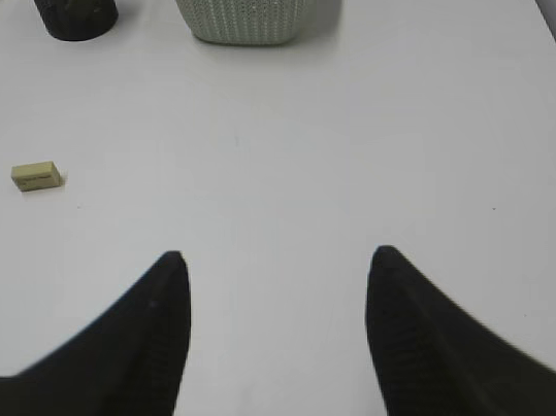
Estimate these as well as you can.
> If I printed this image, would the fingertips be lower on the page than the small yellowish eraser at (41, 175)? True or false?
True.
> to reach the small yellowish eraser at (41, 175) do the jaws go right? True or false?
False.
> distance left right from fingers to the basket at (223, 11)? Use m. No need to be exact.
Roughly 0.05 m to the left.
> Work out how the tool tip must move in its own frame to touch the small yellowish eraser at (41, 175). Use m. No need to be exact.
It's 0.19 m to the left, 0.09 m down and 0.28 m forward.
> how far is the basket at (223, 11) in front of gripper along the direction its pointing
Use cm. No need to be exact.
Around 41 cm forward.
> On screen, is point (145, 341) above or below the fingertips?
In the camera image, point (145, 341) is below the fingertips.
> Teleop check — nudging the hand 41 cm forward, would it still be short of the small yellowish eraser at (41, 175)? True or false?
False.
